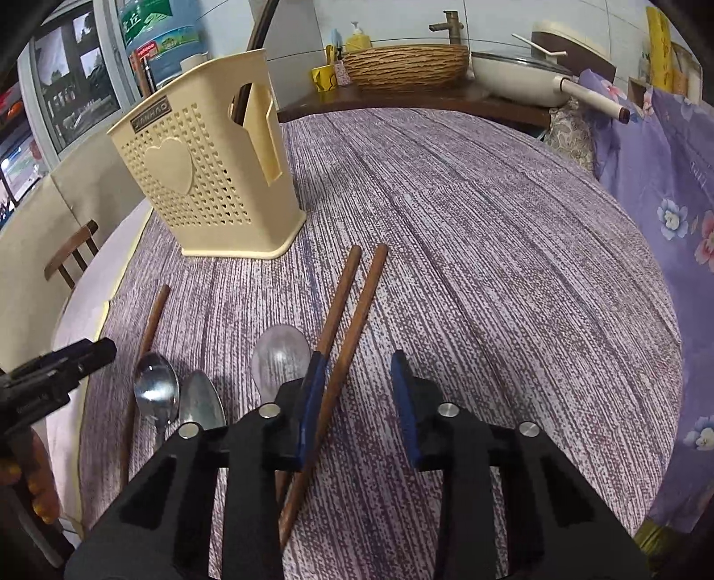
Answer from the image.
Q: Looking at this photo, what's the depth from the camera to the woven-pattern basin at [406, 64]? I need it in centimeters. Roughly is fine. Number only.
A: 50
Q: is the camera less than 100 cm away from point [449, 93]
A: Yes
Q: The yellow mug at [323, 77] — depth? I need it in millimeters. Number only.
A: 795
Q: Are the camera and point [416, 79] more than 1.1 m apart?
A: No
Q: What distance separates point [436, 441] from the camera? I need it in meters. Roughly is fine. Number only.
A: 0.07
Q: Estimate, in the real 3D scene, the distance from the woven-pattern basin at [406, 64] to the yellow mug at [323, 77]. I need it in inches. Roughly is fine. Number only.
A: 18
